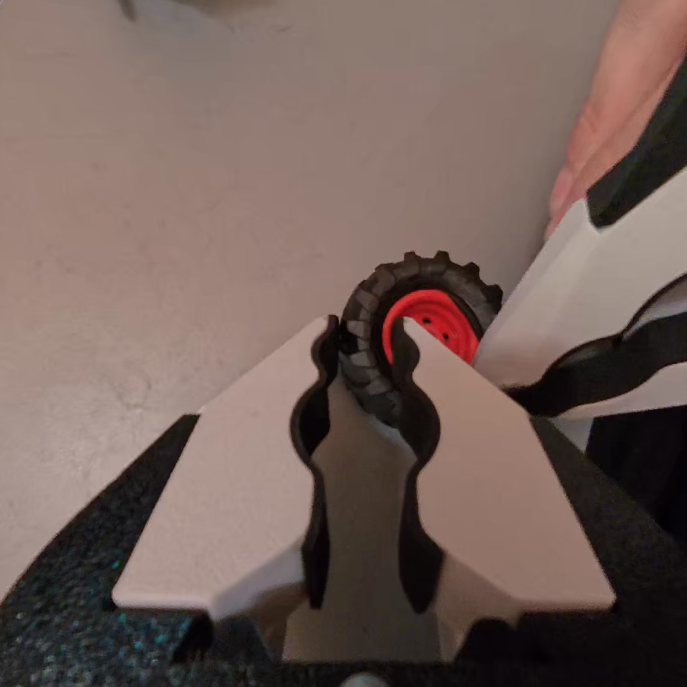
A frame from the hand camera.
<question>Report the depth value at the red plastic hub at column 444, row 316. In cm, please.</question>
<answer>Looks like 14.9cm.</answer>
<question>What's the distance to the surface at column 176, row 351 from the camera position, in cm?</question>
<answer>About 16.0cm from the camera.</answer>
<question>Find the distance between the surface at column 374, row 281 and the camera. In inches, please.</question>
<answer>Estimated at 5.7in.</answer>
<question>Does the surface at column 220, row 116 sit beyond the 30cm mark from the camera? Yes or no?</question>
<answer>No</answer>
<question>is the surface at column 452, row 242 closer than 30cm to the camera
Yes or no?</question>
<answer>Yes</answer>
